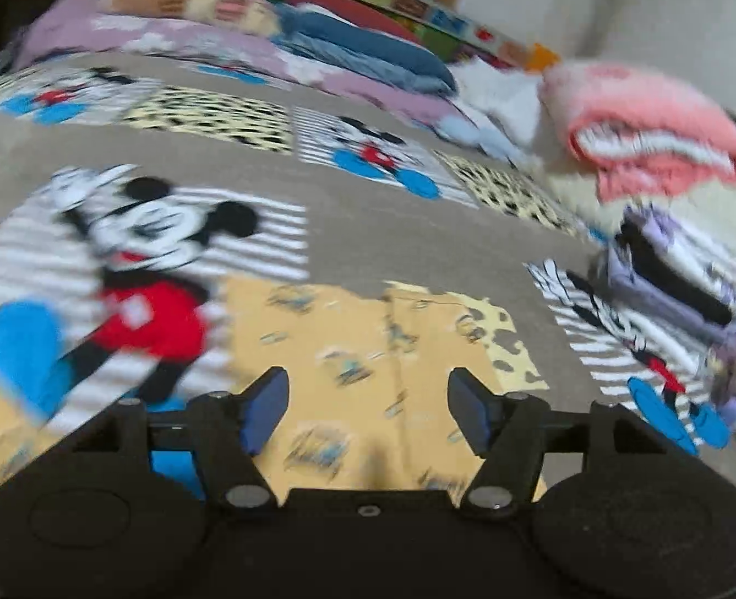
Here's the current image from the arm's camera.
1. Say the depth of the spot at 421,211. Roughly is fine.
roughly 22 in
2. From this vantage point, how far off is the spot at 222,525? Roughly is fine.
roughly 2 in
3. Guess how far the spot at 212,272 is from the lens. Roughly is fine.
roughly 12 in
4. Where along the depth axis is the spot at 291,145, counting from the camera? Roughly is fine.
roughly 23 in
